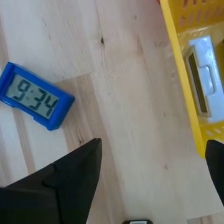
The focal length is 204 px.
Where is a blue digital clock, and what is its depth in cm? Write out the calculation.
Location: (33, 95)
Opposite edges: (0, 78), (65, 115)
Span in the image = √((65 - 0)² + (115 - 78)²) = 75 px
Actual span ≈ 6.4 cm
Depth = focal length · actual span / span in the image = 204 · 6.4 / 75 = 17.4 cm
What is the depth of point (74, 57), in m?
0.19
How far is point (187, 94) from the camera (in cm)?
12.4
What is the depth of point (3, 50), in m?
0.19
